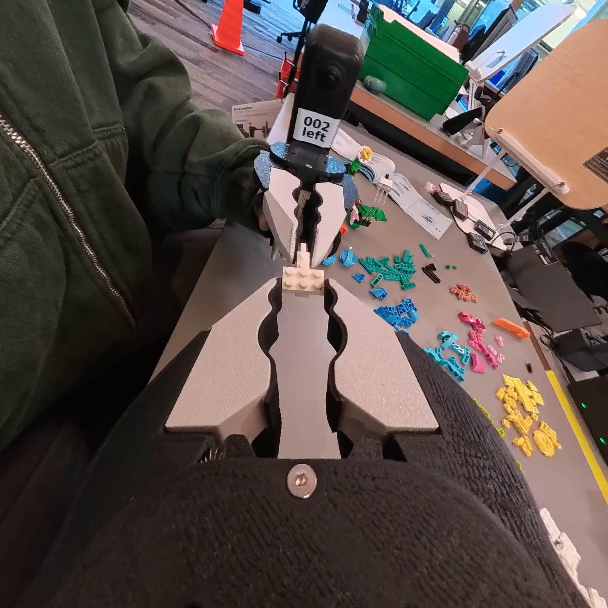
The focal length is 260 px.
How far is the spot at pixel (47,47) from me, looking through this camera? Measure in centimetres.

16.2 cm

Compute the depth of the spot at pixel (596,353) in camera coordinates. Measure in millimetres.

441 mm

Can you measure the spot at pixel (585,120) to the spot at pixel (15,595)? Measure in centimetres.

103.4 cm

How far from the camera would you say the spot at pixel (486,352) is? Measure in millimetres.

398 mm

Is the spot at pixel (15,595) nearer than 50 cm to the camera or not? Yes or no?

yes

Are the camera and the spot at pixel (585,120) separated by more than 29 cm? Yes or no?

yes

